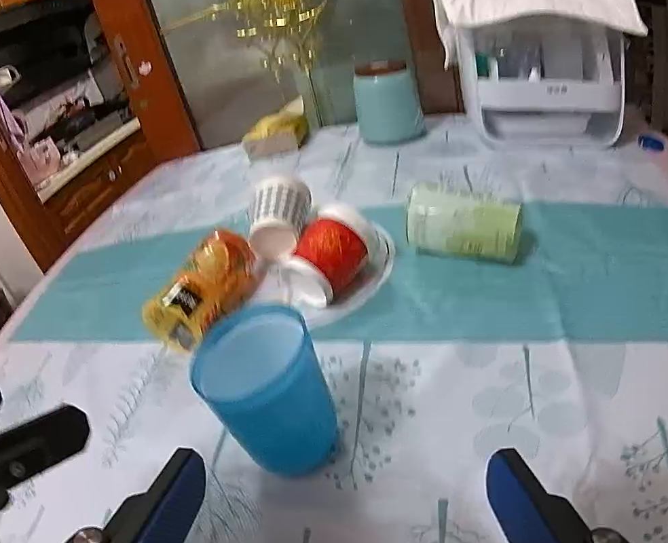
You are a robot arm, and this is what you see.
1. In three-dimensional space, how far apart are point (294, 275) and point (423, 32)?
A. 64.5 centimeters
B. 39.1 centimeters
A
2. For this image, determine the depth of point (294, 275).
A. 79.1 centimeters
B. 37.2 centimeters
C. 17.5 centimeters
B
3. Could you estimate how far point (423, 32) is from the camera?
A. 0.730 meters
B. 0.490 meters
A
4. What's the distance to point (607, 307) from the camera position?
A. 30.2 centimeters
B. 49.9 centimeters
A
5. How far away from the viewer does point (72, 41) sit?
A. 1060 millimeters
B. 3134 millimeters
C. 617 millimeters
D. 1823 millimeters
D
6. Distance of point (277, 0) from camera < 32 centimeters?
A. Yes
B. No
B
